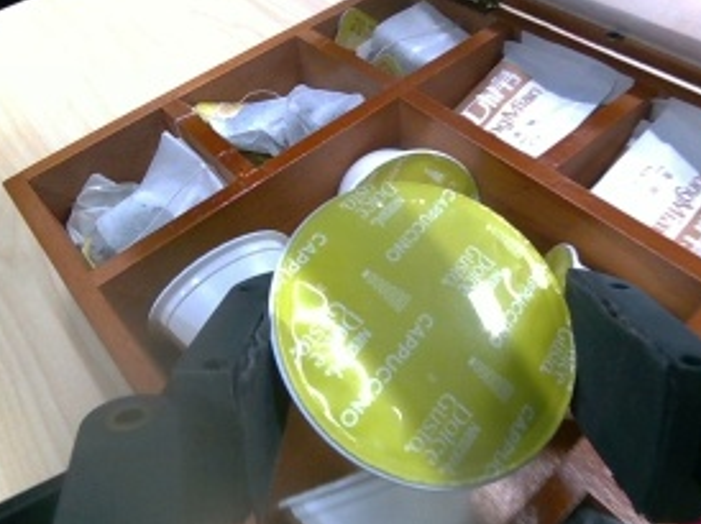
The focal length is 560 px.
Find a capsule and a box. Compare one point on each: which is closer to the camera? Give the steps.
Capsule: at (420, 328), depth: about 8.3 cm
Box: at (70, 213), depth: about 20.5 cm
Comparison: 8.3 < 20.5
Closer to the camera: capsule
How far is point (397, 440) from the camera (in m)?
0.077
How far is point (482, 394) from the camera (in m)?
0.081
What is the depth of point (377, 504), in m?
0.121
